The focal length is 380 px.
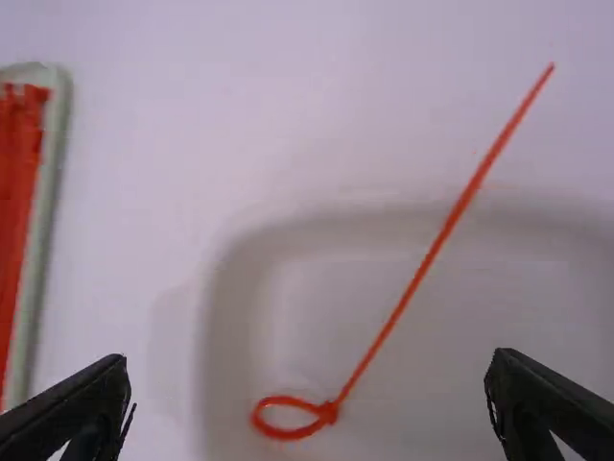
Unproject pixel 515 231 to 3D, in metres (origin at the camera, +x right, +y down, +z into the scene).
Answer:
(0.094, -0.001, 0.169)

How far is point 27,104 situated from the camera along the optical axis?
288mm

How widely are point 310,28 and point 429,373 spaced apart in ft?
0.683

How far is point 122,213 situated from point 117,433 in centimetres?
19.2

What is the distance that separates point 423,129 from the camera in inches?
7.83

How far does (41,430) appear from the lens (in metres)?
0.065

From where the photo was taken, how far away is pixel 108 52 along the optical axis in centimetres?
28.3

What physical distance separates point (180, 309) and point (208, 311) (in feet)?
0.191

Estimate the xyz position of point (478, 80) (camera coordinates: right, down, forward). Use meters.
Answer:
(0.089, -0.081, 0.195)

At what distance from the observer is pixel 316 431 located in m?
0.187

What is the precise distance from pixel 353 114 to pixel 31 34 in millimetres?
297

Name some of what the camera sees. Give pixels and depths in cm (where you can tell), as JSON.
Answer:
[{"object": "white dish", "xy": [222, 287], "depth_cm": 18.2}, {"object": "red cable tie", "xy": [403, 299]}]

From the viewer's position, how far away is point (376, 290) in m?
0.190

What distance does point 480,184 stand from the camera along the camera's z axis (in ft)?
0.608

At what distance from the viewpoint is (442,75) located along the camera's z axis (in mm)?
201

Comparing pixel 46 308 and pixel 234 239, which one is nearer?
pixel 234 239

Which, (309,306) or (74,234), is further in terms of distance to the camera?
(74,234)

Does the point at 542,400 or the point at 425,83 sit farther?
the point at 425,83
